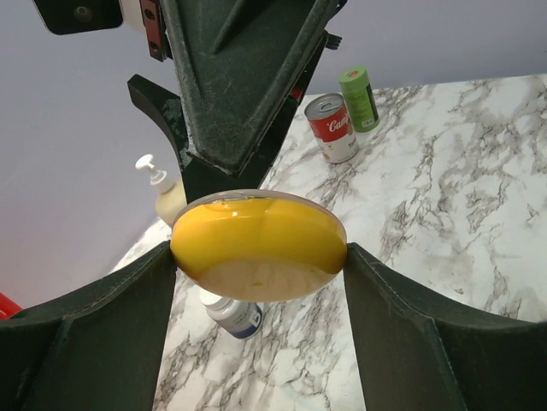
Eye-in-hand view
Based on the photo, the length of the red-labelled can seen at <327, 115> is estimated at 11.7 centimeters.
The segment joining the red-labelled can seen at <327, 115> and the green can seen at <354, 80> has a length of 8.5 centimeters.
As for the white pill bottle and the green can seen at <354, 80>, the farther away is the green can.
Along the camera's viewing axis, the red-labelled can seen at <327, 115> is 53.1 centimeters out.
